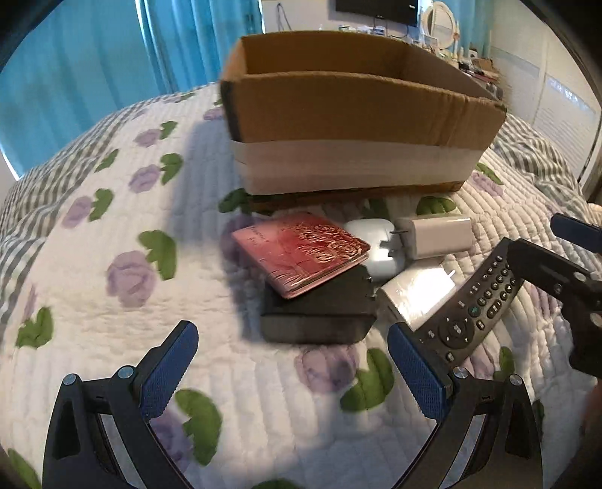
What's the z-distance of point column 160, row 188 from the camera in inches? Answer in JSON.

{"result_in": 7.5}

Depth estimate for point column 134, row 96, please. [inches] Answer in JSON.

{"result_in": 39.5}

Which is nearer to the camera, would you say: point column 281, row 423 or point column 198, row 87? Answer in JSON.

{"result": "point column 281, row 423"}

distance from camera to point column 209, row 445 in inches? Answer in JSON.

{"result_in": 3.7}

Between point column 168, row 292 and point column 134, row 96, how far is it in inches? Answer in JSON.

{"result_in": 67.6}

